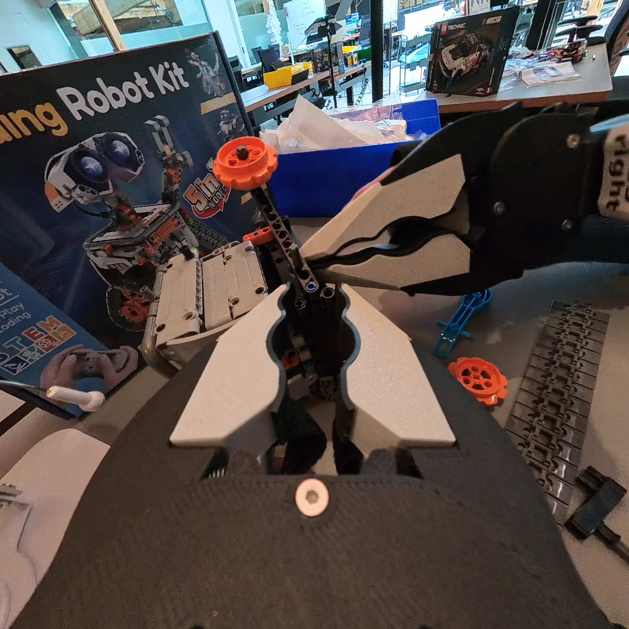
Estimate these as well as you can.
the depth at the point at (176, 62) in cm? Roughly is fine. approximately 23 cm
how far away is the point at (281, 385) from the camera in this shot
(in cm) Roughly is fine. approximately 8 cm
ok so the point at (447, 160) and the point at (568, 269), which one is further away from the camera in this shot the point at (568, 269)
How far is the point at (367, 225) from me, looking through this camera in cm? Roughly is fine. approximately 14 cm
Tell me how much more distant the point at (26, 169) is than the point at (607, 585). (in cm) Roughly is fine. approximately 5 cm
In three-dimensional space, how far apart are the point at (281, 385) and the point at (367, 225) in cm? Roughly is fine. approximately 10 cm
